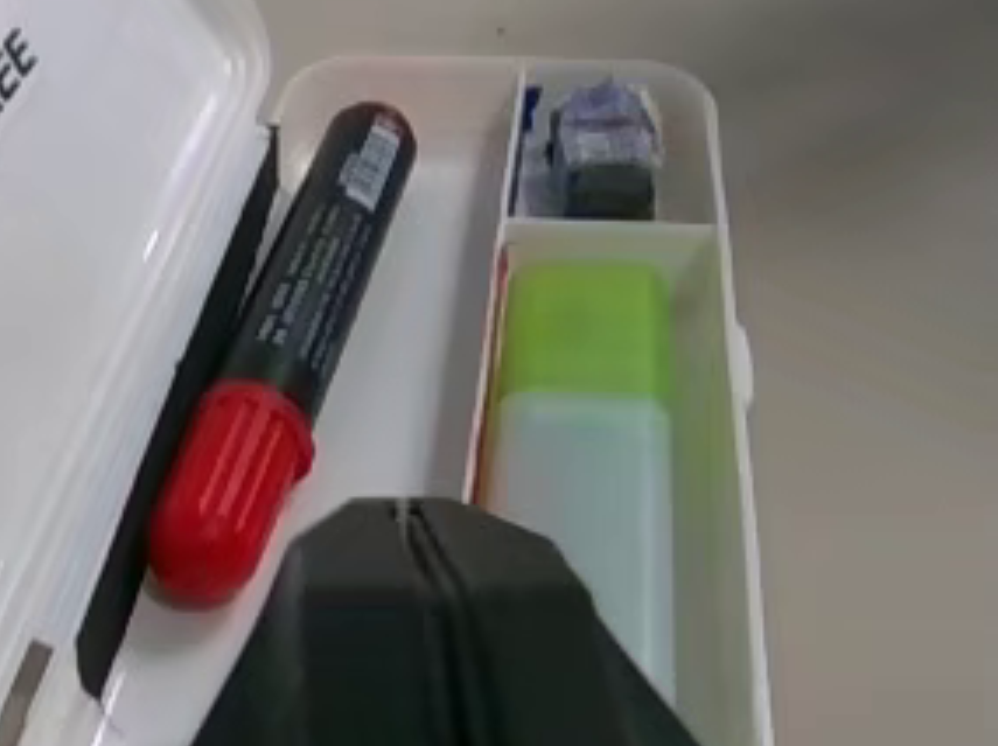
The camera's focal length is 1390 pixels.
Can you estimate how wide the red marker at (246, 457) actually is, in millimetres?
16 millimetres
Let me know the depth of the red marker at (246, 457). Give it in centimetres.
20.1 centimetres
